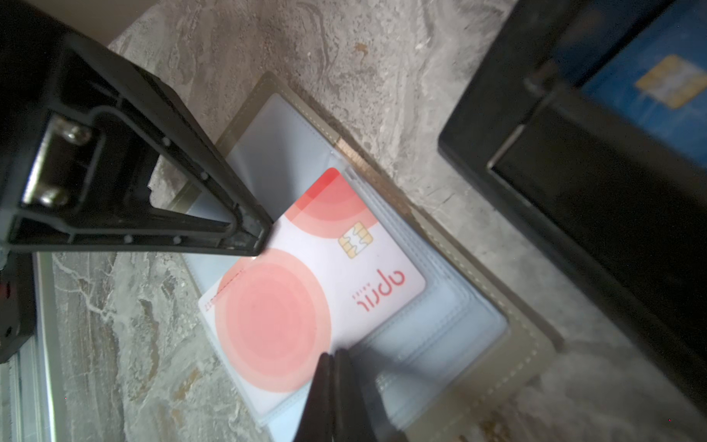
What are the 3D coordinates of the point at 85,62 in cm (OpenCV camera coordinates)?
(-7.8, -4.4, 6.8)

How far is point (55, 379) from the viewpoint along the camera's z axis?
0.170 meters

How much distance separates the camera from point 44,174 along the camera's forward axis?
7.1cm

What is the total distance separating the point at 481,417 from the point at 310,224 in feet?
0.271

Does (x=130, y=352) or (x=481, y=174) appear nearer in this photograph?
(x=481, y=174)

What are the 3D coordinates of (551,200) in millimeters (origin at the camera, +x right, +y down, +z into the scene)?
(44, -4, 62)

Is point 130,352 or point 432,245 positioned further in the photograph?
point 130,352

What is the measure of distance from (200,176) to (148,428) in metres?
0.142

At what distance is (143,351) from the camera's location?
0.143m

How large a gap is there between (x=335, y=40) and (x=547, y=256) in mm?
126

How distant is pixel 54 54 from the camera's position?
64 mm

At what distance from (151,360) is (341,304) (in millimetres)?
128

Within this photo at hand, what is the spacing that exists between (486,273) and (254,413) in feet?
0.344

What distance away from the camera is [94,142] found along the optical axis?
78mm

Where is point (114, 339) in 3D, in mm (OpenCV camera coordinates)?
(-155, 72, 154)

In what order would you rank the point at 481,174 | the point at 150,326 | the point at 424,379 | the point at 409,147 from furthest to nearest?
the point at 150,326
the point at 409,147
the point at 424,379
the point at 481,174

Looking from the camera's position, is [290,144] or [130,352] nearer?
[290,144]

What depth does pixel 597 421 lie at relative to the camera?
0.261 ft

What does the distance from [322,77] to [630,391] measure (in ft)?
0.502

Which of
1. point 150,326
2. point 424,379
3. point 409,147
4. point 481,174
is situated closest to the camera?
point 481,174

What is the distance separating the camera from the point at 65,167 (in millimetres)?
74

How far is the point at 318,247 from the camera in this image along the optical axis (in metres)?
0.102

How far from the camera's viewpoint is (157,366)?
13.8cm
